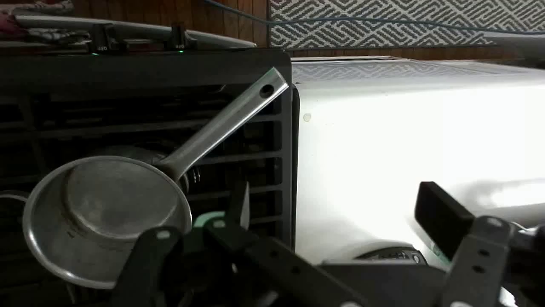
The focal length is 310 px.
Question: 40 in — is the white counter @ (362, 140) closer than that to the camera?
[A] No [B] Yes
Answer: B

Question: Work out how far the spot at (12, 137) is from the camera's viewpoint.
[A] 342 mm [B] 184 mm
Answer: A

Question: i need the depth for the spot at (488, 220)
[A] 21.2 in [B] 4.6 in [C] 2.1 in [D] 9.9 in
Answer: B

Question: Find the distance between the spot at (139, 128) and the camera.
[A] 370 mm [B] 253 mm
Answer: A

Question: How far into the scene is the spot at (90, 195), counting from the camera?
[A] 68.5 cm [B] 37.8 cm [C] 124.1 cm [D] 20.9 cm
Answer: B

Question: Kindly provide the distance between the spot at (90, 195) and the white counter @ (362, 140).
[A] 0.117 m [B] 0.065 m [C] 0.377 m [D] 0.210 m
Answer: C

